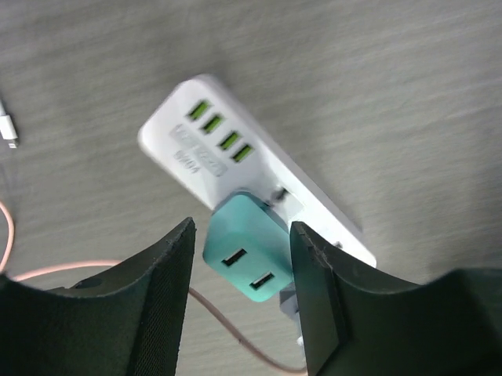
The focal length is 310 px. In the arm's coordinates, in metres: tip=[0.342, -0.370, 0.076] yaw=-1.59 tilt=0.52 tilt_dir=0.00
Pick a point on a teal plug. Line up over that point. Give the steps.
Teal plug: at (246, 247)
Going straight down, the gripper lands at: (244, 227)
Offset right in the image ≈ 0.001 m
Offset up in the image ≈ -0.002 m
Image right, in the arm's axes = (cos(yaw), sin(yaw)) = (cos(-1.59), sin(-1.59)) = (-0.019, -1.000)
Image up, in the arm's axes = (-sin(yaw), cos(yaw)) = (1.000, -0.019)
Move = offset right * image right + offset up * image up = 0.001 * (-0.019, -1.000) + (-0.002) * (1.000, -0.019) = (-0.002, -0.001) m
Target = tip + move = (0.342, -0.370) + (-0.002, -0.001) = (0.340, -0.371) m
Length of the move = sqrt((-0.002)^2 + (-0.001)^2) = 0.002 m
Already lined up (within 0.02 m)? 0.002 < 0.02, so yes
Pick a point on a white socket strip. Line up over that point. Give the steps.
White socket strip: at (182, 141)
Going straight down, the gripper lands at: (244, 227)
Offset right in the image ≈ -0.035 m
Offset up in the image ≈ 0.034 m
Image right, in the arm's axes = (cos(yaw), sin(yaw)) = (cos(-1.59), sin(-1.59)) = (-0.019, -1.000)
Image up, in the arm's axes = (-sin(yaw), cos(yaw)) = (1.000, -0.019)
Move = offset right * image right + offset up * image up = -0.035 * (-0.019, -1.000) + 0.034 * (1.000, -0.019) = (0.035, 0.034) m
Target = tip + move = (0.342, -0.370) + (0.035, 0.034) = (0.377, -0.336) m
Length of the move = sqrt(0.035^2 + 0.034^2) = 0.049 m
Already lined up (within 0.02 m)? 0.049 >= 0.02, so no
